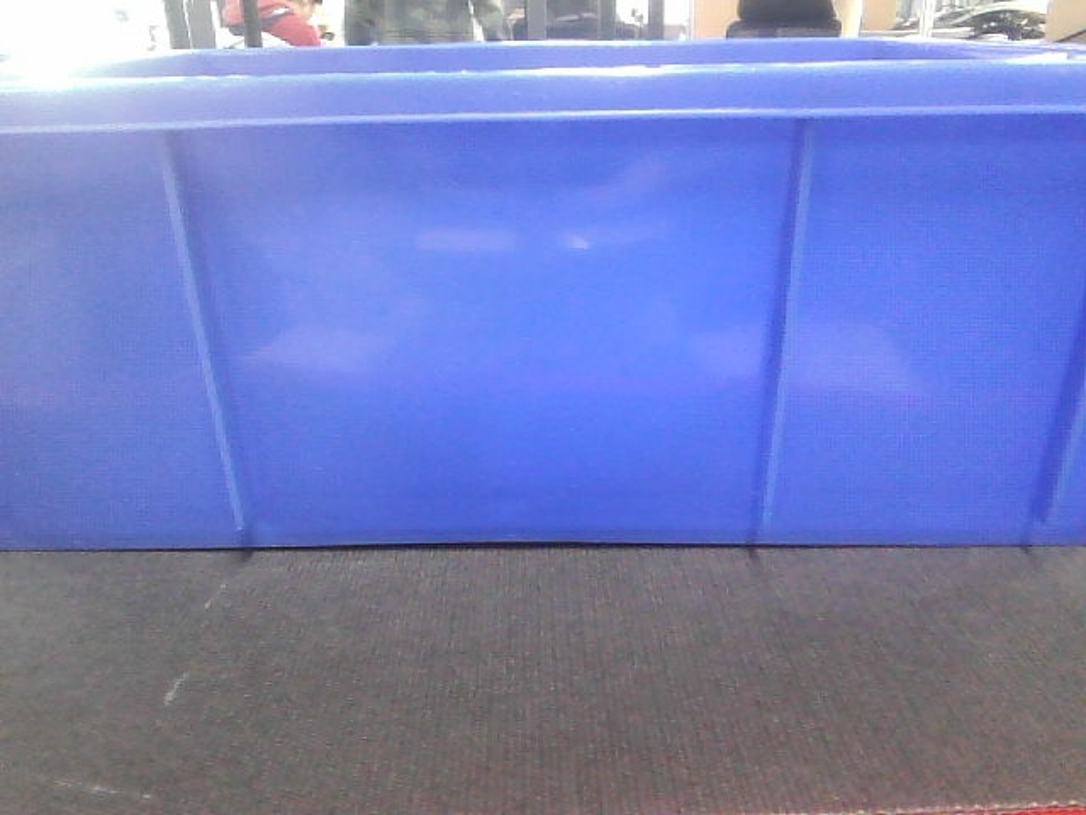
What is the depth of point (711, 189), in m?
0.26
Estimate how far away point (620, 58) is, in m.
0.55
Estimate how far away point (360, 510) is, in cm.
31.4
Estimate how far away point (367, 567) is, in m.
0.32
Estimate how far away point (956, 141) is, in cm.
25.7
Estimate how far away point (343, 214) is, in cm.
26.7
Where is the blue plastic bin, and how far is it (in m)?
(672, 292), 0.274 m
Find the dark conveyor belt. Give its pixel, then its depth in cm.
(275, 676), 26.3 cm
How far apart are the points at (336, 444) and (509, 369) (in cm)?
7.0
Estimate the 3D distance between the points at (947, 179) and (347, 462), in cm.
22.2
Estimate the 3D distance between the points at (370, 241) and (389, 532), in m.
0.11
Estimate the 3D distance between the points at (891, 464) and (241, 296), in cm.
23.6
